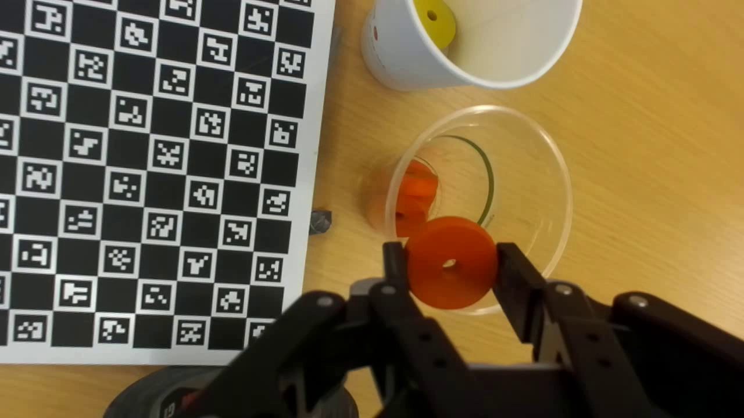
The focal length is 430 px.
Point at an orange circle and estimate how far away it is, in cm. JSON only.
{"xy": [450, 275], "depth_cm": 15.9}
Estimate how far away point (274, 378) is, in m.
0.090
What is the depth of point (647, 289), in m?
0.360
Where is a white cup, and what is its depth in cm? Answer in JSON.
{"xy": [517, 35], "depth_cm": 21.4}
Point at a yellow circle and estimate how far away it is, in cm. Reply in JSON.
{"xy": [438, 20], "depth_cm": 25.7}
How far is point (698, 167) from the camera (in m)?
0.357
